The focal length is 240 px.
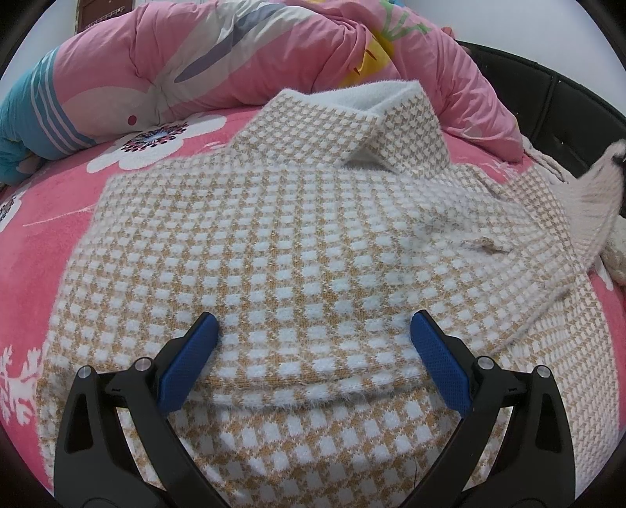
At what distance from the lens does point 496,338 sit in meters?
0.108

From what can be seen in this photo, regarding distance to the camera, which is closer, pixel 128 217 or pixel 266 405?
pixel 266 405

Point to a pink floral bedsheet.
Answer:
(59, 235)

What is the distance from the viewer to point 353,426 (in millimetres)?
88

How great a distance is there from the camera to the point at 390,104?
22.8 cm

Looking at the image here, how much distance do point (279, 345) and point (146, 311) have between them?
76mm

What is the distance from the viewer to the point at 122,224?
134mm

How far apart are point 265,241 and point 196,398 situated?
9.7 centimetres

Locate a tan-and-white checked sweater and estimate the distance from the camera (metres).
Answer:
(297,250), 0.139 metres

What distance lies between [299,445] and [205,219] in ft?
0.481

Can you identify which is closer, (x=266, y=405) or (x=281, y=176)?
(x=266, y=405)

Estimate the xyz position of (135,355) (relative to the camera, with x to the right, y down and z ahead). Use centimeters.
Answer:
(-9.0, 5.0, 8.8)

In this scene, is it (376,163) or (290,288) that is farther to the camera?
(376,163)

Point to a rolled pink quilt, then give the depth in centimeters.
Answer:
[219,59], 34.4 centimeters

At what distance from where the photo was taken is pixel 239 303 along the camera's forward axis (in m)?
0.117

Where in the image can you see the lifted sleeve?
[595, 203]

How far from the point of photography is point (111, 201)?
0.142 metres

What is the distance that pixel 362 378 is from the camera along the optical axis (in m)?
0.097

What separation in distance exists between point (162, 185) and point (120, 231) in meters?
0.054

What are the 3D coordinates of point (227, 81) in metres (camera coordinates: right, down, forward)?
(-0.187, -0.369, 0.394)

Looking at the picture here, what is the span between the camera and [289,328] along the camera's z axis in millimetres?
111
